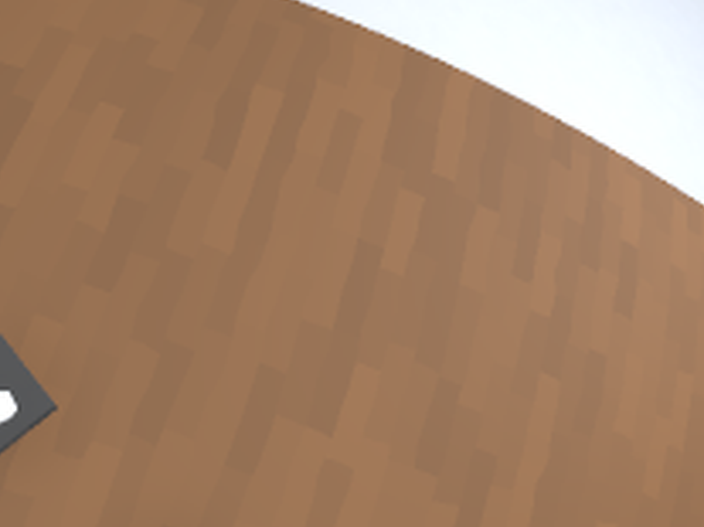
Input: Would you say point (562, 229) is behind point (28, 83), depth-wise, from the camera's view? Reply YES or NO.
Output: YES
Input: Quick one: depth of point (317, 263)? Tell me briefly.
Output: Its depth is about 0.522 m.
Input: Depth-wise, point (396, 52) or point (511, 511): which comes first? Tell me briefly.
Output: The nearer one is point (511, 511).
